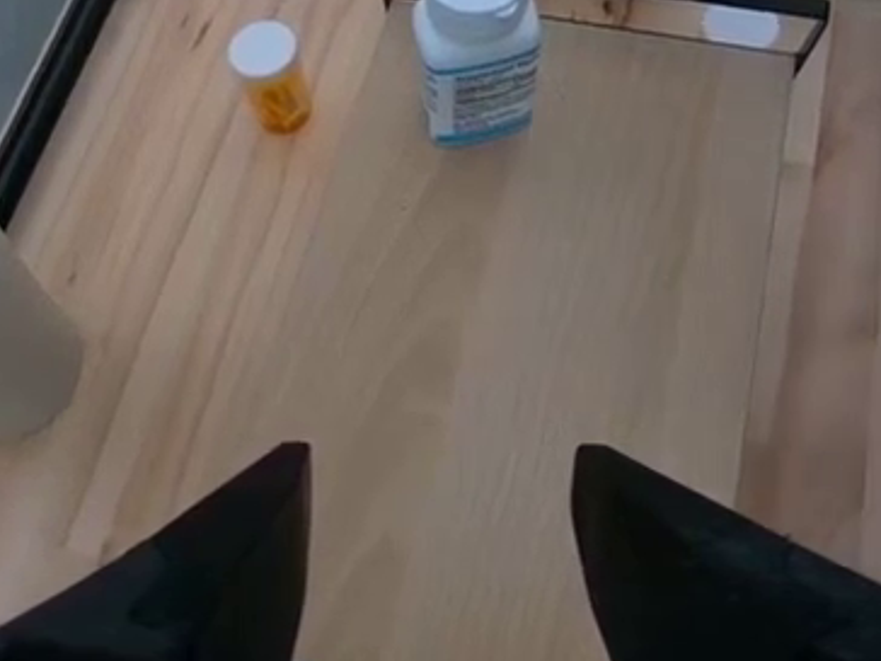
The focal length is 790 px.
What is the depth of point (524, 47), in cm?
31.5
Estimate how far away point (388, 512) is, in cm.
30.9
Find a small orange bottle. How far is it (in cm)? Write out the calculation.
Location: (262, 54)
Opposite edges: (251, 26), (299, 127)
Size in the image = sqrt((299 - 251)**2 + (127 - 26)**2) = 112 px
Physical size ~ 7.2 cm
Distance = focal length * physical size / size in the image = 790 * 7.2 / 112 = 50.8 cm
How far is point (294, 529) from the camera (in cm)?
9.0
